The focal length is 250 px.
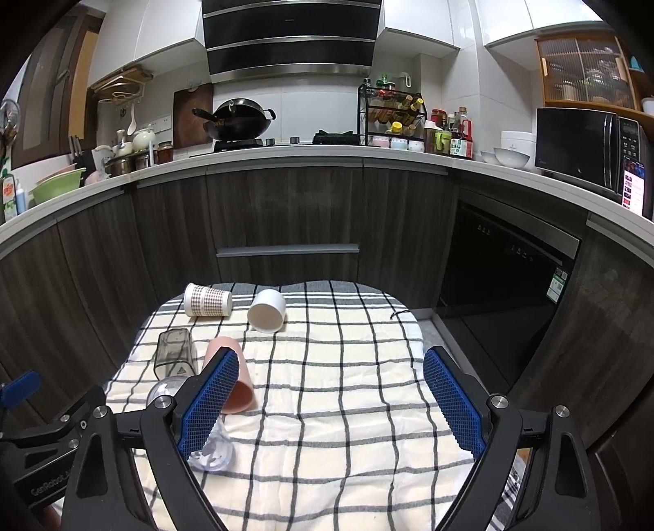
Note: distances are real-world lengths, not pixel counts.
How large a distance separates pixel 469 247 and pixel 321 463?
0.898 metres

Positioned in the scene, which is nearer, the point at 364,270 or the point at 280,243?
the point at 280,243

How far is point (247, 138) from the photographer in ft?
3.229

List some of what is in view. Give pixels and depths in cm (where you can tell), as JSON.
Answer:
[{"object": "cloth", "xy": [348, 409], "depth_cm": 31.9}, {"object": "clear cup", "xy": [212, 449]}, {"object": "pink cup", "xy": [240, 392], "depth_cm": 31.2}, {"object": "white cup", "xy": [267, 311], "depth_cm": 44.0}, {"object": "paper cup", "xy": [206, 300], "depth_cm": 46.5}, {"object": "smoky cup", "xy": [173, 353], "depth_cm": 31.9}]

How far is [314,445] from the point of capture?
0.266 meters

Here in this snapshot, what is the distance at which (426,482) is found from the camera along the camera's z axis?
0.209 meters

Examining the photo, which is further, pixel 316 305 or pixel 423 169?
pixel 423 169

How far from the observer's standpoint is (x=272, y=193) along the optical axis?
88.0cm

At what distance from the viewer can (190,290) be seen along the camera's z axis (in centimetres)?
46.2

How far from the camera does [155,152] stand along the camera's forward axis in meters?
1.046

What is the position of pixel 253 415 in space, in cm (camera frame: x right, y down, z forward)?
(-10.7, 18.6, 30.1)

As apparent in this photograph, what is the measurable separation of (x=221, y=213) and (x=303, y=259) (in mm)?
381

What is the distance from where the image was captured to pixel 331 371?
384 mm

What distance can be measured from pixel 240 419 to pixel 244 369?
0.072m

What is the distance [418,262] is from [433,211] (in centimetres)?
23.6

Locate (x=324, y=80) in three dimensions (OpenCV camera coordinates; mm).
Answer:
(-38, -1142, 1103)

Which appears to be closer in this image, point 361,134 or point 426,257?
point 426,257

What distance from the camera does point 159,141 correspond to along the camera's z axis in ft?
3.686
